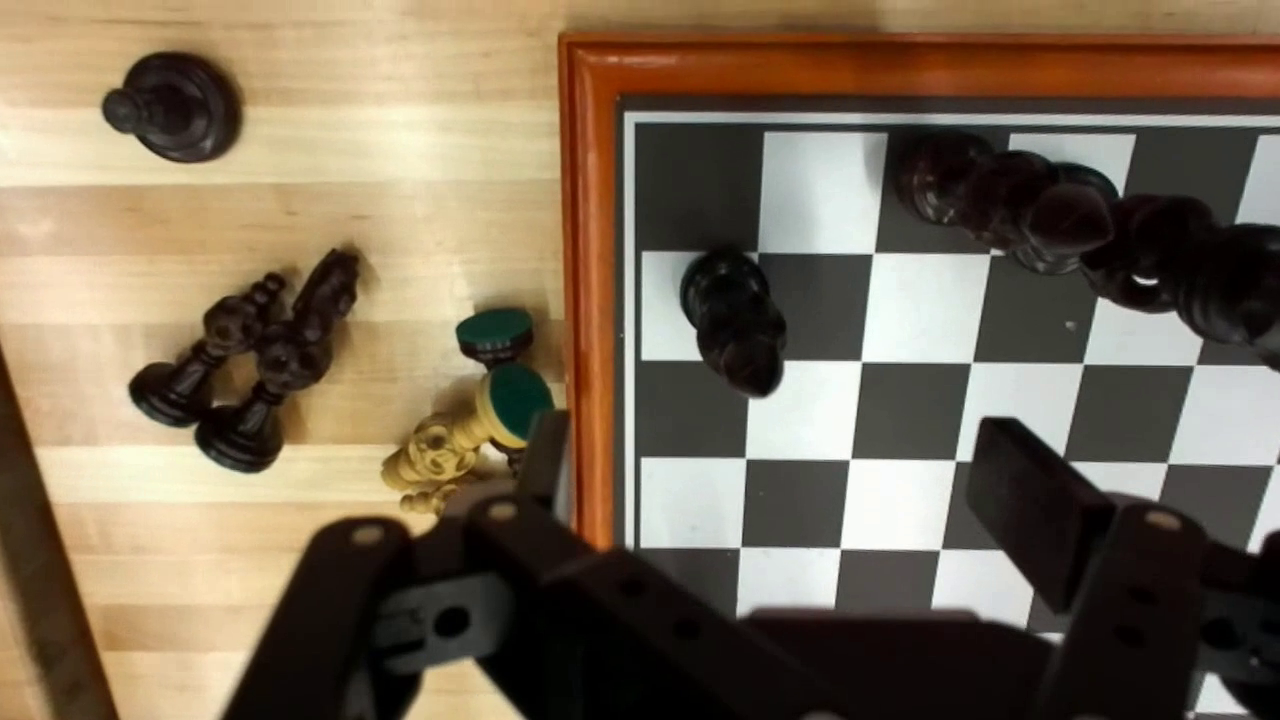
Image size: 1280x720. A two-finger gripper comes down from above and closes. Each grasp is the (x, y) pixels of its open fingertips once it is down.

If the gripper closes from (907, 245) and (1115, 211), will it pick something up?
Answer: Yes

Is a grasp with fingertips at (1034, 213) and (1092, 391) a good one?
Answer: No

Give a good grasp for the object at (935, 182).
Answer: [[968, 280], [1042, 106]]

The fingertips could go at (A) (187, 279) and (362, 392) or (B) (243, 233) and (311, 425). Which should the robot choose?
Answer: A

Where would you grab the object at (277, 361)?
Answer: [[192, 288], [356, 386]]

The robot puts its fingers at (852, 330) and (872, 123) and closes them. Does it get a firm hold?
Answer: No

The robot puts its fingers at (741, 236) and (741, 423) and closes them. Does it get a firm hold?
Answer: Yes

